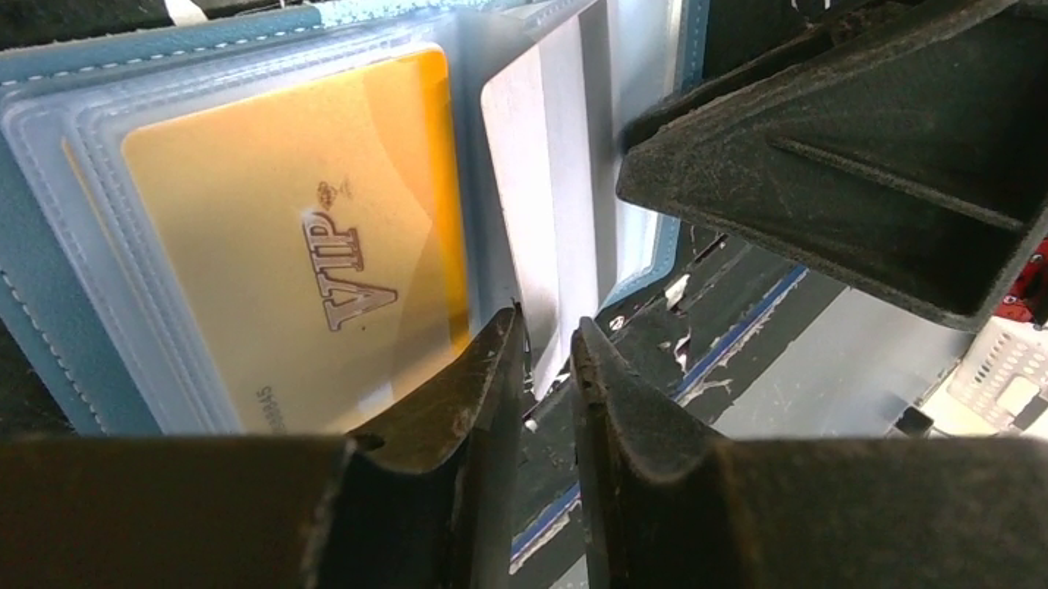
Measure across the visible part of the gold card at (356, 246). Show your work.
True size ≈ 5.2 cm
Edge pixels: (184, 295), (461, 217)
Size in the image = √((461 − 184)² + (295 − 217)²) = 288 px
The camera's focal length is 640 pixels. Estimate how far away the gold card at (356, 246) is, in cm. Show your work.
Distance from the camera = focal length × true size / size in the image = 640 × 5.2 / 288 = 11.6 cm
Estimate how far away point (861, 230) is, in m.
0.136
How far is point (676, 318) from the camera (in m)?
0.247
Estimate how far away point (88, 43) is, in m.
0.090
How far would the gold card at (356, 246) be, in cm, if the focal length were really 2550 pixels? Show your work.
Distance from the camera = focal length × true size / size in the image = 2550 × 5.2 / 288 = 46.0 cm
